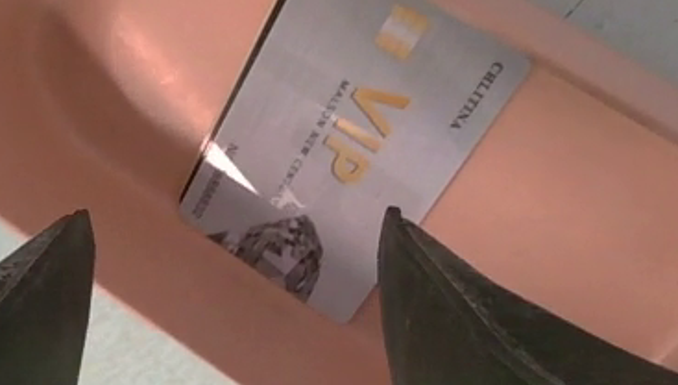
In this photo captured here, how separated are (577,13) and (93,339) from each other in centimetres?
17.1

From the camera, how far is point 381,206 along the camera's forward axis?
7.95 inches

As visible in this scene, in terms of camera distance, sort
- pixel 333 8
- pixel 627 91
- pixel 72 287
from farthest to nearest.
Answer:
pixel 333 8
pixel 627 91
pixel 72 287

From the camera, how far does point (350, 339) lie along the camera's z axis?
0.21 metres

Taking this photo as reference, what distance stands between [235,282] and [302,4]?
7.4 centimetres

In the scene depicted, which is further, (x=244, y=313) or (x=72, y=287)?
(x=244, y=313)

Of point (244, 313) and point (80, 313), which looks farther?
point (244, 313)

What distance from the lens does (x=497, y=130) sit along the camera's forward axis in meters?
0.19

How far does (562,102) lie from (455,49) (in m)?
0.03

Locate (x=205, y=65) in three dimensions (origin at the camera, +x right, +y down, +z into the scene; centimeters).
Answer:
(-3.5, -3.3, 20.1)

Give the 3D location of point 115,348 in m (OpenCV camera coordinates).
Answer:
(-0.071, 0.049, 0.248)

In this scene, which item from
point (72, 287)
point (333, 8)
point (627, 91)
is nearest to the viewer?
point (72, 287)

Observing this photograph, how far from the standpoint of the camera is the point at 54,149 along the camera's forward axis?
0.21 meters

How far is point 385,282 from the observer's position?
0.473ft

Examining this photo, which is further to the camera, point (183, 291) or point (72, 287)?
point (183, 291)

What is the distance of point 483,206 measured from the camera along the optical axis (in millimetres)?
196

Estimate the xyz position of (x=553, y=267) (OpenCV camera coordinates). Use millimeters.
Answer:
(50, 17, 196)

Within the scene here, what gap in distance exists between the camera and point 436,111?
0.19 m

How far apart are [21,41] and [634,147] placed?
15.0cm

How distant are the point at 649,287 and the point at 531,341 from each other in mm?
112

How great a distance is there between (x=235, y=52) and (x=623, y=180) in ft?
0.31

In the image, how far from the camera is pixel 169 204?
0.704 ft

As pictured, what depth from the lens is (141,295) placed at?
19.5cm
